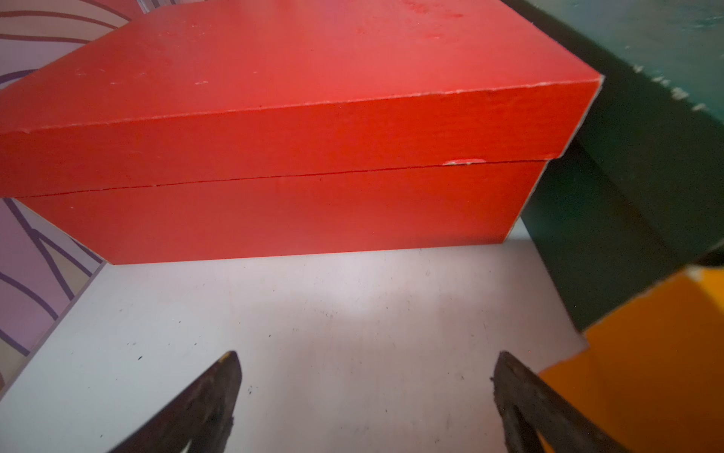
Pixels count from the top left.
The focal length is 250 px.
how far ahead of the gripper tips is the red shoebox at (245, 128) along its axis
68 mm
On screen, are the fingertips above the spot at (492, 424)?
Yes
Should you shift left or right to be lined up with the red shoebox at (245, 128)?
Left
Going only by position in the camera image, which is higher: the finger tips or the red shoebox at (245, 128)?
The red shoebox at (245, 128)
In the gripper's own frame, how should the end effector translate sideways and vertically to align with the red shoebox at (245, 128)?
Left by 58 mm / up by 71 mm
